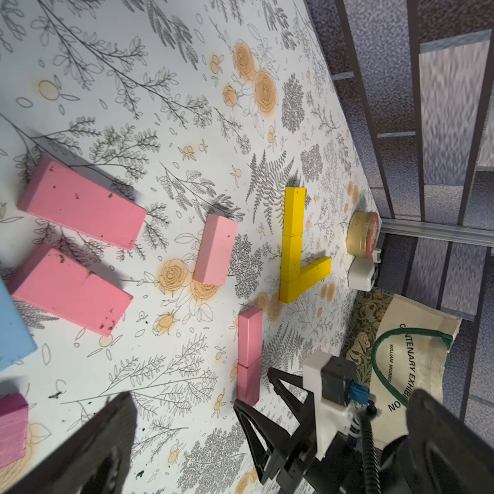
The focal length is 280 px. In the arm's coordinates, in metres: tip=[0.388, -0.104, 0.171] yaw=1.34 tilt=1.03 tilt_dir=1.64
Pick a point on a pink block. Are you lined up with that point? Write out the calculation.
Pink block: pixel (62, 198)
Spot straight below the gripper: (79, 309)
Error right in the picture ≈ -0.002 m
Error up in the picture ≈ 0.061 m
Picture right, in the arm's axes = (cos(yaw), sin(yaw)) = (cos(1.34), sin(1.34)) = (0.229, 0.973)
Picture up, in the arm's axes = (-sin(yaw), cos(yaw)) = (-0.973, 0.229)
Move = error right × picture right + error up × picture up = -0.002 × (0.229, 0.973) + 0.061 × (-0.973, 0.229) = (-0.060, 0.012) m
Target = tip + move = (0.388, -0.104) + (-0.060, 0.012) = (0.328, -0.092) m
Distance to move = √((-0.060)² + 0.012²) = 0.061 m
Lined up (within 0.02 m)? 0.061 ≥ 0.02, so no
